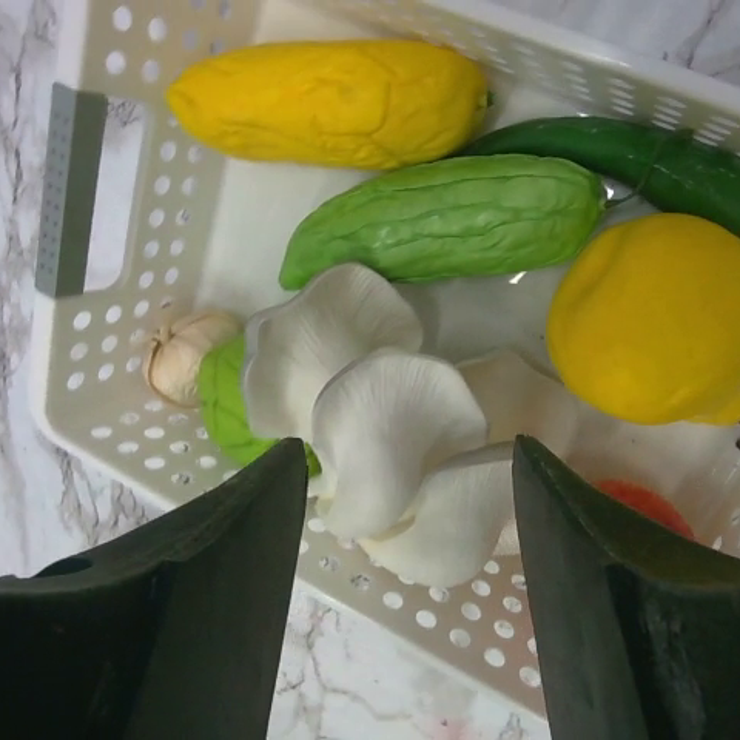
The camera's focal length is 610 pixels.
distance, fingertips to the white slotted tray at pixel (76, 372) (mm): 189
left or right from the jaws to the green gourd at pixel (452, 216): right
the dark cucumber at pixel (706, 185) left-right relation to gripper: right
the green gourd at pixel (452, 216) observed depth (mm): 215
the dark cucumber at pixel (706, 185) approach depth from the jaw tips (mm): 94
